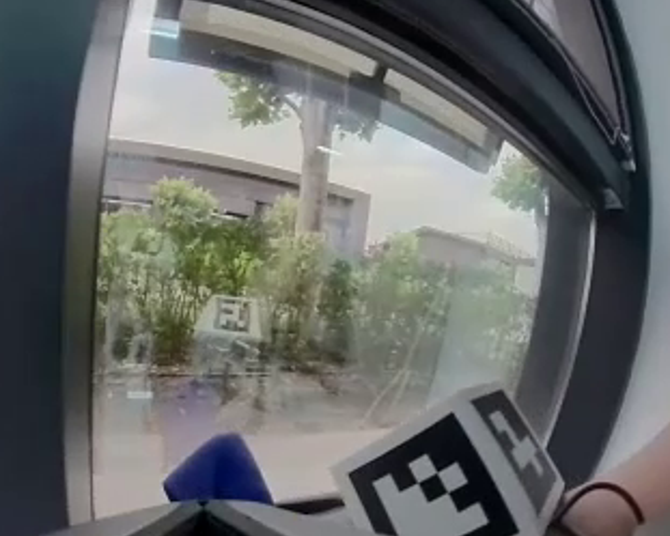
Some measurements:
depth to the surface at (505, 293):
61 centimeters
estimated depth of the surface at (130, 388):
29 centimeters
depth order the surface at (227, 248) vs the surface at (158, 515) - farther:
The surface at (227, 248)
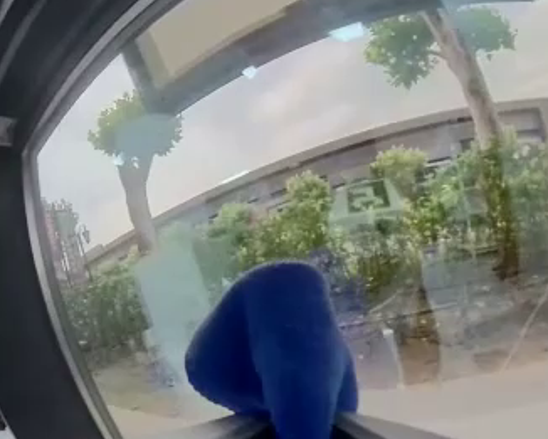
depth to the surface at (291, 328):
9 centimeters
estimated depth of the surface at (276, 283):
10 centimeters
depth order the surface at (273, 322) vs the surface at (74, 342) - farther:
The surface at (74, 342)
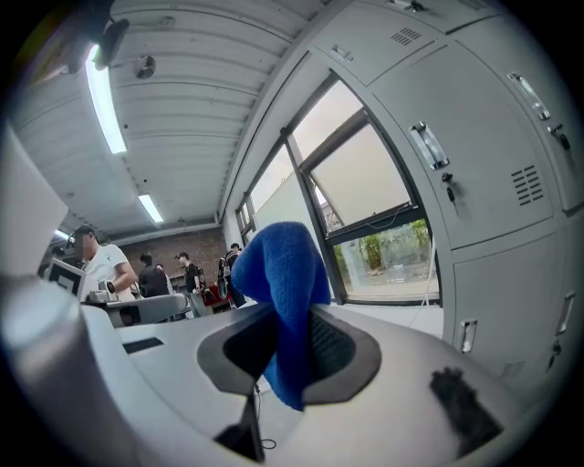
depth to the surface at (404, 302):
85 centimeters
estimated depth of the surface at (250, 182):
257 centimeters
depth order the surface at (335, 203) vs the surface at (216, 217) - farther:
The surface at (216, 217)
